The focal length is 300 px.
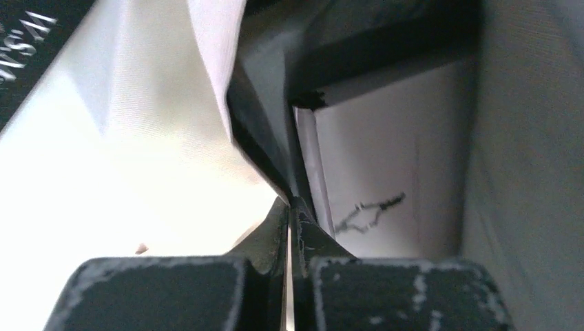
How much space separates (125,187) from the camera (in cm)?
17.6

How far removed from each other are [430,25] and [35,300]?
29.5cm

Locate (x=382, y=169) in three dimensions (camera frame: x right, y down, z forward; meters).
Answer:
(0.055, 0.002, 0.184)

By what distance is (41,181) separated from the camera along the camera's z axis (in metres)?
0.155

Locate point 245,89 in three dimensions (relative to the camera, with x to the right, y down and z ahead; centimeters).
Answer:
(-2.6, -4.2, 16.0)

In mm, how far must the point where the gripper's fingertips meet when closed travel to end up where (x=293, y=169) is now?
31

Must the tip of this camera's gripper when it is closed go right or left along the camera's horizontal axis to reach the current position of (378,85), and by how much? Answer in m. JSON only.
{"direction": "right", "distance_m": 0.049}

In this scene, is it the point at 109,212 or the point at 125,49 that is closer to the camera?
the point at 125,49

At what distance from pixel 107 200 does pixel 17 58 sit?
8.2 centimetres

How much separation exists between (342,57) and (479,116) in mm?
94

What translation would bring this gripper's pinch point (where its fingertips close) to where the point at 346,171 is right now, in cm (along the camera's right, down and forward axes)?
(3.3, -1.5, 2.8)

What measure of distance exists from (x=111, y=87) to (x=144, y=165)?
0.047 metres

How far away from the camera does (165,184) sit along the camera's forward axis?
0.185 meters

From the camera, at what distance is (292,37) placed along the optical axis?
15.7cm

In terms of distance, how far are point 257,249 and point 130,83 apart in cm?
12.1

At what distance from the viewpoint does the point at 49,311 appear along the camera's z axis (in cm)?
19.2

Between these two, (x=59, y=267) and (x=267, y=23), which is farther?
(x=59, y=267)

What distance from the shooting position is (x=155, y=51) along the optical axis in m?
0.150

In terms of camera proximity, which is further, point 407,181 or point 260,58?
point 407,181

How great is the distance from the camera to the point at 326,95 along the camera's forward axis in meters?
0.165

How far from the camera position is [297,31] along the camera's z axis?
157 millimetres

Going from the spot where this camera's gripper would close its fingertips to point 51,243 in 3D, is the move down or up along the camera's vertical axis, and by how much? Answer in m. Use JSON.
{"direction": "down", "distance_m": 0.027}

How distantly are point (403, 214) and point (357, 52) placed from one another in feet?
0.367

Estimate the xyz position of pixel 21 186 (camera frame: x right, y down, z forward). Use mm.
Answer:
(-141, 10, 152)

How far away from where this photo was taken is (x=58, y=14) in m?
0.127
